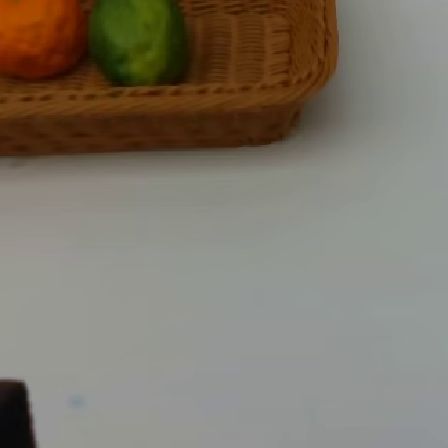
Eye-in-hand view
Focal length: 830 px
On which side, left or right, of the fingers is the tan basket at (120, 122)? Left.
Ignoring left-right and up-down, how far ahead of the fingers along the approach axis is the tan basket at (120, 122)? Around 379 mm.
